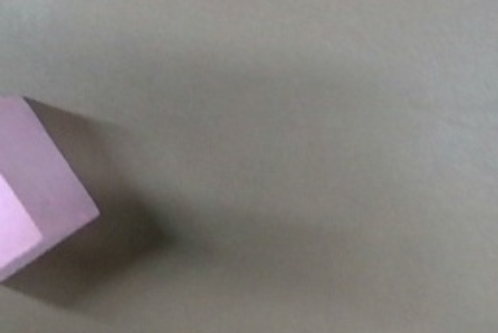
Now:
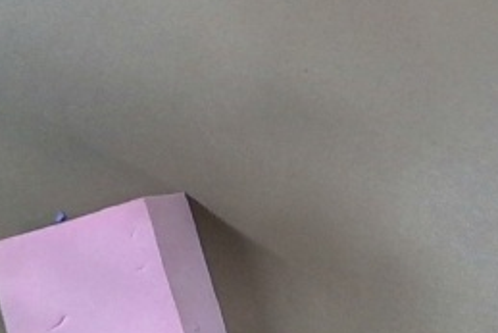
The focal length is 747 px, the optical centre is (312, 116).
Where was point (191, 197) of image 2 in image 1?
[30, 98]
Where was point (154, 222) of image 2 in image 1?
out of view
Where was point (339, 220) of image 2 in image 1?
[166, 76]
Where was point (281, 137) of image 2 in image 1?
[92, 19]
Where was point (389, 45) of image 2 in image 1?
out of view
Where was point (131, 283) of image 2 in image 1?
out of view
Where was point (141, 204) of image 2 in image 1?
out of view
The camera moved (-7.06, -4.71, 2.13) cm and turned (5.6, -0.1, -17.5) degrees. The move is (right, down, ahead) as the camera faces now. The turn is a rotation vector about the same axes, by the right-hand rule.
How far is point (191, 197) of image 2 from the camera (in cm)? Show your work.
Match in image 1: (30, 98)
Lens distortion: small
Corrected for the turn = (30, 98) rotated by (-5.6, 0.1, 17.5) degrees = (40, 86)
Disparity in x = 40 - 191 = -151 px
Pixels from centre = 40 - 312 = -272 px
Depth = (focal length × move right - pixels from centre × move ahead) / disparity = (747 × (-7.06) - (-272) × 2.13) / (-151) = (-5273.82 - (-579.36)) / (-151) = -4694.46 / (-151) = 31.1 cm
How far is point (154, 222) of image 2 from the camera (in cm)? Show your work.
Match in image 1: out of view, so can't triangulate
Depth ≈ 25.2 cm
